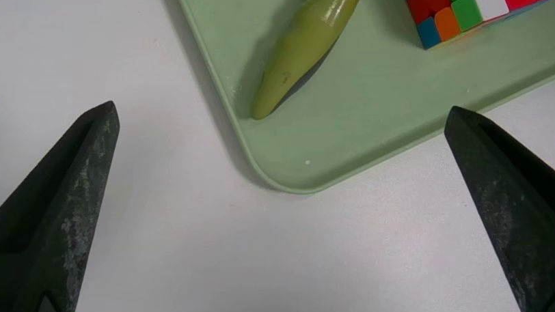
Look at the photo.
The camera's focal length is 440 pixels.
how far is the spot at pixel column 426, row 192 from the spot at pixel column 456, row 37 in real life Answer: 0.097 metres
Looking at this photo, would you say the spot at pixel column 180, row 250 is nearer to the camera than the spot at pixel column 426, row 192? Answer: yep
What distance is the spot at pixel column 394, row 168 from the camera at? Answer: 0.283 metres
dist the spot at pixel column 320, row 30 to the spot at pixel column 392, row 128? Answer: 0.081 metres
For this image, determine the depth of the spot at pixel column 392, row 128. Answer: 0.282 metres
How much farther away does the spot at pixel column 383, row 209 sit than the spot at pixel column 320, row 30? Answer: 0.037 metres
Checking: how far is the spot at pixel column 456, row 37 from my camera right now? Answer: 0.263 metres
